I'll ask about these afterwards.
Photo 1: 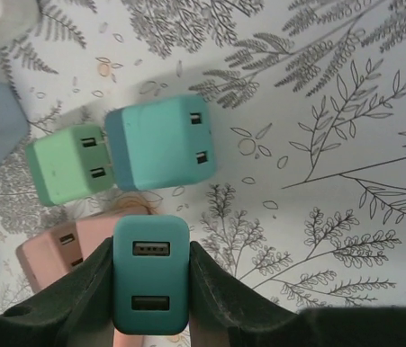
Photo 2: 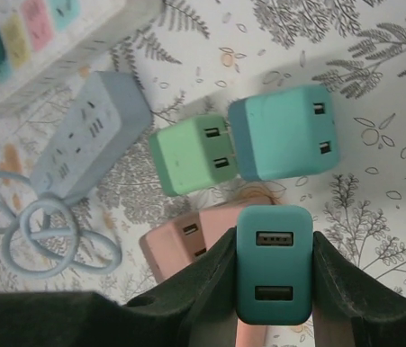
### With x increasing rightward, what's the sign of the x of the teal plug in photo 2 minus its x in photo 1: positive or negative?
positive

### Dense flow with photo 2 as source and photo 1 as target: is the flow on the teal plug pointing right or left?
left

